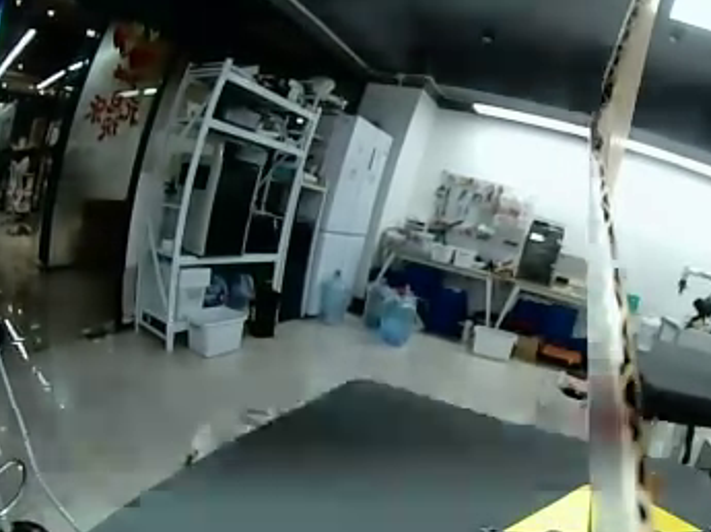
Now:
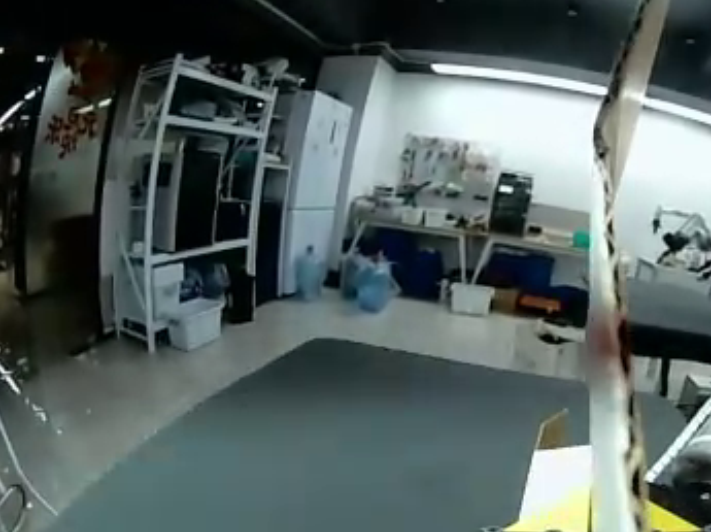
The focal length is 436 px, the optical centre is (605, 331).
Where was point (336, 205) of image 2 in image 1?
[368, 233]
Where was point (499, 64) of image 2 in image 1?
[539, 111]
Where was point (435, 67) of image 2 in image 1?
[477, 106]
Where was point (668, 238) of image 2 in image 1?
[698, 303]
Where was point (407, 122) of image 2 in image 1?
[444, 159]
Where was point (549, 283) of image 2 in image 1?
[571, 334]
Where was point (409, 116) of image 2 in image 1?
[447, 153]
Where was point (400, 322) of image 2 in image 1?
[421, 359]
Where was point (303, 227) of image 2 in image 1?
[333, 251]
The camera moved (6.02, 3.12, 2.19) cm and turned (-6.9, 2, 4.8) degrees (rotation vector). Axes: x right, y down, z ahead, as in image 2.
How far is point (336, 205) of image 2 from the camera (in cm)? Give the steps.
In image 1: (368, 233)
Lens distortion: too large to triangulate
Estimated depth ~ 378.9 cm
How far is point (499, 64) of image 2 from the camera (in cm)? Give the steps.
In image 1: (539, 111)
Lens distortion: too large to triangulate
Estimated depth ~ 395.2 cm
